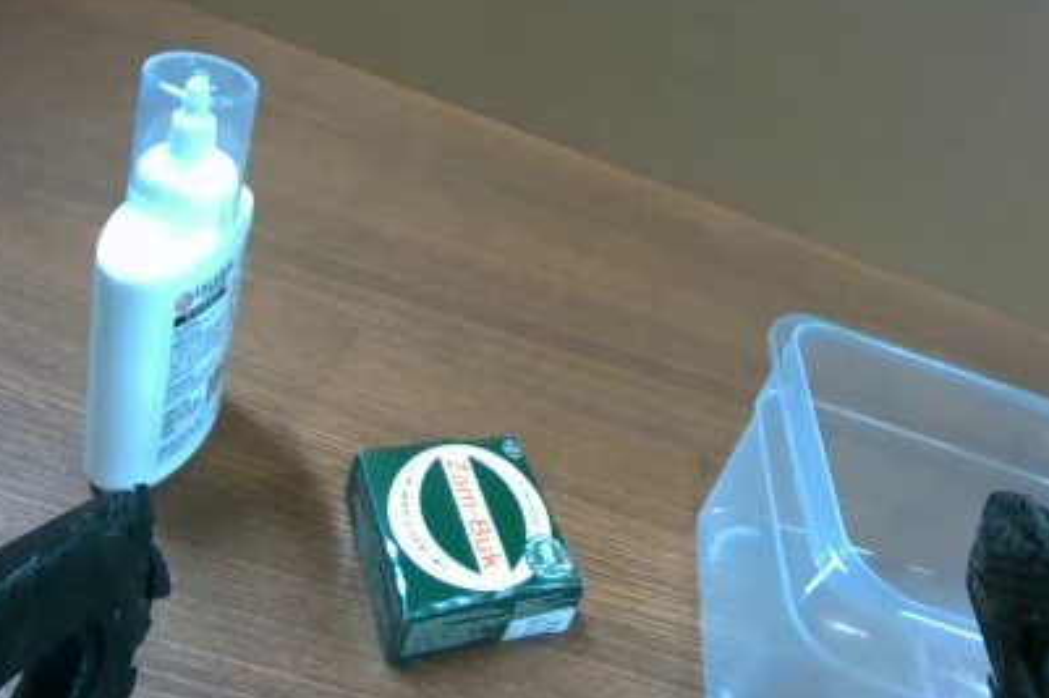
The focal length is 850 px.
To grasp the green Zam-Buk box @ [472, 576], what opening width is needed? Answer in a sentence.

I'd put it at 6.3 cm.

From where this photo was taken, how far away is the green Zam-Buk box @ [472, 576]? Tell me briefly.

Depth: 25.9 cm.

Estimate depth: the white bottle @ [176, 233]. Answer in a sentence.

I'd say 23.0 cm.

